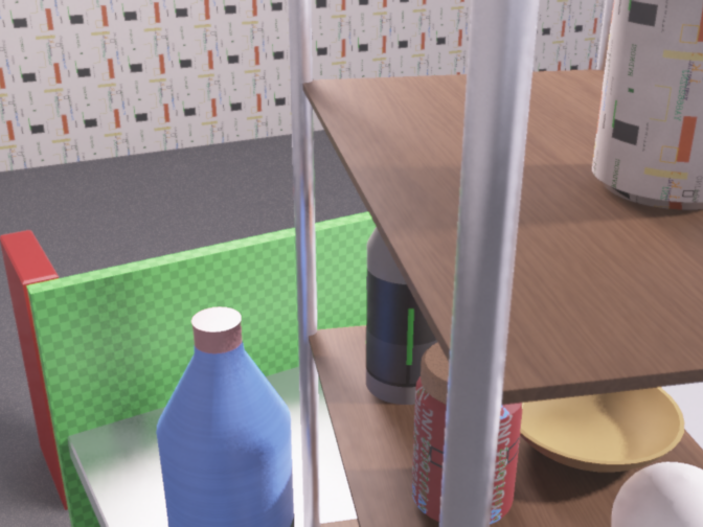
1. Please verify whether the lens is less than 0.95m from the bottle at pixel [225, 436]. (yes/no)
yes
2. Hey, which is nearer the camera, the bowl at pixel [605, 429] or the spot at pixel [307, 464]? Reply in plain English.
Between the bowl at pixel [605, 429] and the spot at pixel [307, 464], the one more in the foreground is the bowl at pixel [605, 429].
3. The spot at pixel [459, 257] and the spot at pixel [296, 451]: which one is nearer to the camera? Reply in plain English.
Comparing how far the spot at pixel [459, 257] and the spot at pixel [296, 451] are from the camera, the nearer is the spot at pixel [459, 257].
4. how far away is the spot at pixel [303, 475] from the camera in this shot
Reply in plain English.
Measured from the camera, the spot at pixel [303, 475] is 0.762m away.
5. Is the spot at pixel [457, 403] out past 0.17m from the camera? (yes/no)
yes
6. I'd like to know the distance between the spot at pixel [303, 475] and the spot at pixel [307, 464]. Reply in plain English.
The spot at pixel [303, 475] and the spot at pixel [307, 464] are 0.014m apart.
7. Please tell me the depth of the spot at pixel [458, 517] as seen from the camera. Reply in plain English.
Relative to the camera, the spot at pixel [458, 517] sits at a depth of 0.264m.
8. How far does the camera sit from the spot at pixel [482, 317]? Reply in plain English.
The camera is separated from the spot at pixel [482, 317] by 0.232m.
